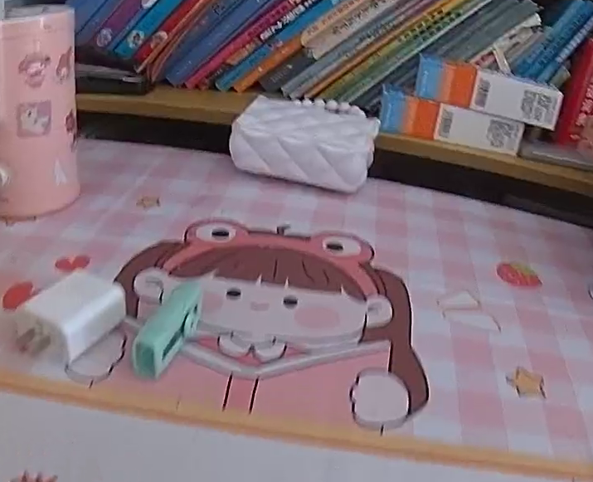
**Check: the point at [585, 19] nearer than 1 m to camera? Answer yes or no.**
Yes.

**Say the depth of the point at [97, 467]. Reply in plain English.**
Approximately 0.261 m.

**Give me the depth of the point at [143, 182]. Reply in plain English.**
It's 0.545 m away.

**Let me know whether the point at [585, 298] is farther from the camera than 0.2 m. Answer yes or no.**
Yes.

**Roughly how far is the point at [97, 467] from the point at [143, 182] in the actual scene? Reply in plain English.**
I'd say 0.327 m.

**How long would a straight line from the point at [585, 19] to the point at [585, 298] be? Reply in plain English.**
Looks like 0.328 m.

**Give me the depth of the point at [212, 325]. Reply in plain English.**
I'd say 0.367 m.

